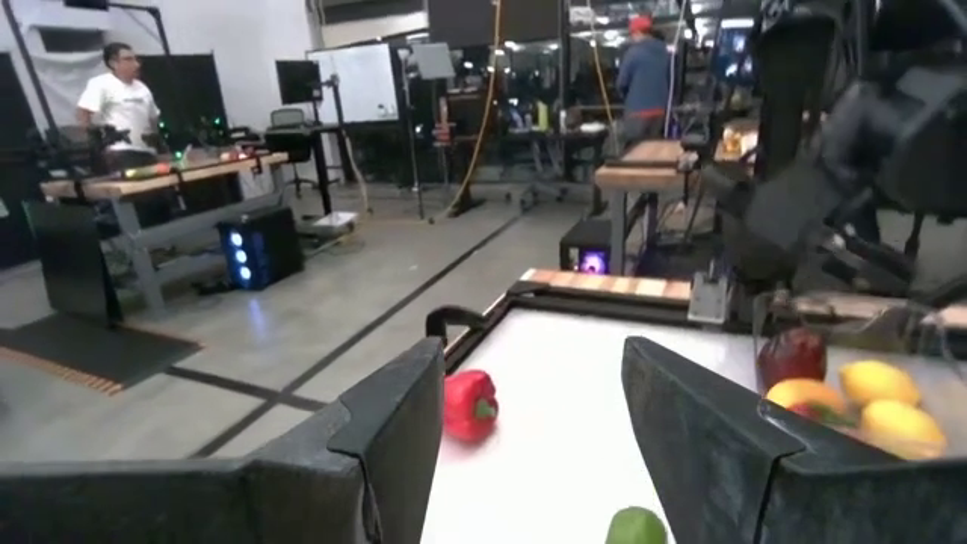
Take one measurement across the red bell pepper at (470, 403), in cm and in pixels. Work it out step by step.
Real size ≈ 7.3 cm
Edges: (470, 370), (470, 442)
Size in the image = 442 - 370 = 72 px
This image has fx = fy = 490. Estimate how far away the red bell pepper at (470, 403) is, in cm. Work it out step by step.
Depth = focal length × real size / size in the image = 490 × 7.3 / 72 = 49.7 cm
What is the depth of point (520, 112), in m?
4.16
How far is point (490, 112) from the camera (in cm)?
408.4
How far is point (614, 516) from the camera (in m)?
0.38
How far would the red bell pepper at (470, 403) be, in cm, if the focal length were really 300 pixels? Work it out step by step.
Depth = focal length × real size / size in the image = 300 × 7.3 / 72 = 30.4 cm
